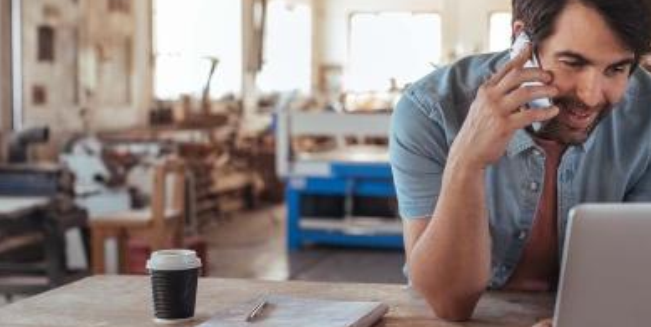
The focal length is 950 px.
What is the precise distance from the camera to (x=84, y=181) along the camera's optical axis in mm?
6131

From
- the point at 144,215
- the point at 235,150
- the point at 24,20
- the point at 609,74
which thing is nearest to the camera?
the point at 609,74

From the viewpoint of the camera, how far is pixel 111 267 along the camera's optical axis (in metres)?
5.19

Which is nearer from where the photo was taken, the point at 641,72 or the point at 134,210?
the point at 641,72

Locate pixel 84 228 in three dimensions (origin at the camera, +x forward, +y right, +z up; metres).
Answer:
(5.70, -1.41, -0.38)

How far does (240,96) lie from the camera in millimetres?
10384

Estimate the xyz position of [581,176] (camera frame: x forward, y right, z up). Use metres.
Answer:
(1.72, 0.47, -0.02)

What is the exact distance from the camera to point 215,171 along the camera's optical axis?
333 inches

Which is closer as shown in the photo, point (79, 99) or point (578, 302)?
point (578, 302)

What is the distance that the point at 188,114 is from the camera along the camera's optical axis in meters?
8.80

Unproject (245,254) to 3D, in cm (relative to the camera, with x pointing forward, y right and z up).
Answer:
(664, -55, -62)

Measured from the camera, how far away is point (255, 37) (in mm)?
10469

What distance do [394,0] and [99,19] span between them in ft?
20.5

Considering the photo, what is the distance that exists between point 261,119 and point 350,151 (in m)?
4.97

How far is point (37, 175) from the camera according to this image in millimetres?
4746

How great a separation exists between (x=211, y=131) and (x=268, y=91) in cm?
277

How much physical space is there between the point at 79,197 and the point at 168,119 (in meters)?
2.65

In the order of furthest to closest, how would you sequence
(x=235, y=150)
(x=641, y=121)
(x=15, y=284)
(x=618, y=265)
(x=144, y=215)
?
(x=235, y=150)
(x=144, y=215)
(x=15, y=284)
(x=641, y=121)
(x=618, y=265)

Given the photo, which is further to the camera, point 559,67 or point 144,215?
point 144,215

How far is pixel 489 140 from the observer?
145 centimetres

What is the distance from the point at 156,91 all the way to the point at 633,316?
810 cm

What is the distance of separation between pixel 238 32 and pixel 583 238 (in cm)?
964

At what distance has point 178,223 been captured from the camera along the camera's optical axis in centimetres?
542
